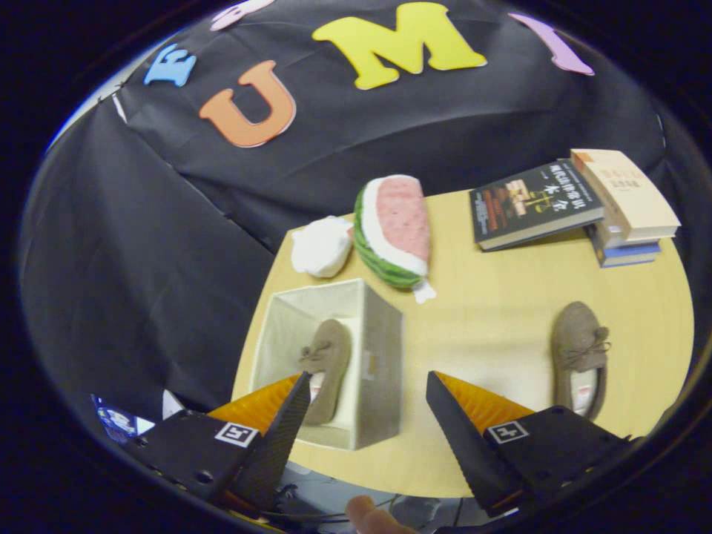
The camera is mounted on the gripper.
point [201, 323] depth estimate (centimetres) = 89.1
camera range to the open storage box at pixel [380, 357] (centimetres) = 30.7
farther from lens, point [266, 244] or the counter at pixel [486, 311] = point [266, 244]
